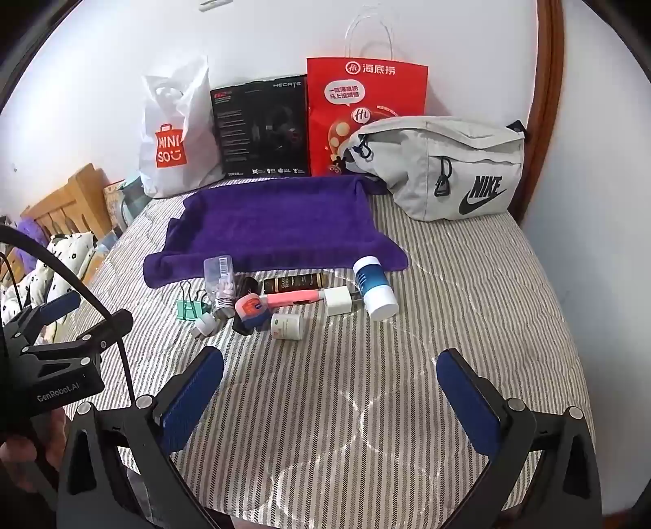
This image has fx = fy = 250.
- shallower of the red paper bag @ (366, 110) and the small white jar @ (287, 326): The small white jar.
- width of the small white jar @ (287, 326) in scene: 3.4 cm.
- camera range to the striped bedcover @ (468, 284): 32.2 cm.
